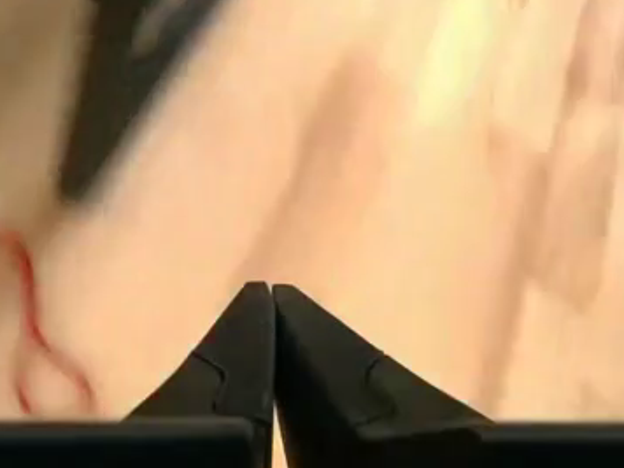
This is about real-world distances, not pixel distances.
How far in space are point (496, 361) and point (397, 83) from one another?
148 millimetres

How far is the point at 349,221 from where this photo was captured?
268 millimetres

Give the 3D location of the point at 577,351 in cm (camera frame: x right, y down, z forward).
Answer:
(13.3, 5.9, 31.4)

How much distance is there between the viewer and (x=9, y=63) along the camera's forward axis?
20.9 cm

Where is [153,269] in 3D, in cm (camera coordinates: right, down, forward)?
(-6.2, 1.4, 21.6)

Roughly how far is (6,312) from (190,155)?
9.7 centimetres

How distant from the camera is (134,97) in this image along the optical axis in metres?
0.231

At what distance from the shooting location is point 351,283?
25.9cm

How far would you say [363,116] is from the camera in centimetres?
29.0

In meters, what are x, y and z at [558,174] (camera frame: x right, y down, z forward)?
(0.138, -0.035, 0.349)

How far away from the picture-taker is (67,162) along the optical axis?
8.27 inches

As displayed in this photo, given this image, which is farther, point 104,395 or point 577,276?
point 577,276

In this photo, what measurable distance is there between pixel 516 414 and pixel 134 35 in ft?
0.807

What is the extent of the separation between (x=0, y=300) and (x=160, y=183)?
0.251 ft

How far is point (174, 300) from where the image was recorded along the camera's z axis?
0.711 ft

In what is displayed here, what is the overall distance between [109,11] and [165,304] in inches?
5.18

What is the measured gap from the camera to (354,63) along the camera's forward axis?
0.298 metres

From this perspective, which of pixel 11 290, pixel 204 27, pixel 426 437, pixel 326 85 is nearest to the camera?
pixel 426 437

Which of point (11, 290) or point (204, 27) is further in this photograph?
point (204, 27)

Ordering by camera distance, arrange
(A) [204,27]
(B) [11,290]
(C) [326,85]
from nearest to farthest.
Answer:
(B) [11,290] < (A) [204,27] < (C) [326,85]

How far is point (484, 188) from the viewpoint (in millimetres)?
317

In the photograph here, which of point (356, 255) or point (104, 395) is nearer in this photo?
point (104, 395)

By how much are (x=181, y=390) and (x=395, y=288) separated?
21.2 centimetres
